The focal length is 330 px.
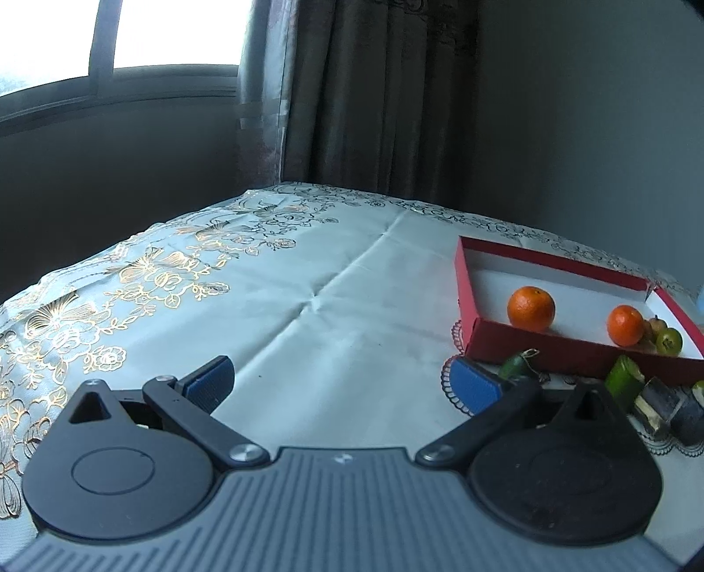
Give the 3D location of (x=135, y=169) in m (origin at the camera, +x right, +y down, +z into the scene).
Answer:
(-0.489, -0.259, 0.629)

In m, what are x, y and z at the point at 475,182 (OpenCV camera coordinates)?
(0.535, -0.391, 1.215)

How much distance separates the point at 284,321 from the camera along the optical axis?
9.77 inches

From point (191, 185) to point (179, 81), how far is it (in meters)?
0.272

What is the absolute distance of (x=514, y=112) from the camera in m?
1.000

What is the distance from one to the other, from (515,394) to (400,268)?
269 millimetres

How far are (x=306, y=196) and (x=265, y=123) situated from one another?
26.5 centimetres

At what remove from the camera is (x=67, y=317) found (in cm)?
20.7

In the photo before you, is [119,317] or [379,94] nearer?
[119,317]

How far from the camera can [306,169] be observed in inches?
29.28

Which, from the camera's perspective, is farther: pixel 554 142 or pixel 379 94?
pixel 554 142

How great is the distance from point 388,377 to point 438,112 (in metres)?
1.116

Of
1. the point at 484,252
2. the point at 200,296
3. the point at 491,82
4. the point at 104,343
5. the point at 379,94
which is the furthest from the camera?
the point at 491,82

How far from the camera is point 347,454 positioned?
0.061m

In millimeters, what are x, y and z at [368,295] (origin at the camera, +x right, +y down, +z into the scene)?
(22, 15, 291)

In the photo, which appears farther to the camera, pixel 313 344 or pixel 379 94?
pixel 379 94

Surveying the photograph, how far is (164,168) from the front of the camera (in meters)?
0.675

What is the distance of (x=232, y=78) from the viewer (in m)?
0.688

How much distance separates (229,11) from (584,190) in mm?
1249

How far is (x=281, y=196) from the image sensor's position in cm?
56.5

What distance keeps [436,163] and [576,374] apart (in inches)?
42.26

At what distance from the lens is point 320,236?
408mm

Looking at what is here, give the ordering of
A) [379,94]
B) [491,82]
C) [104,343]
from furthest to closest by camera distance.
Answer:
[491,82], [379,94], [104,343]
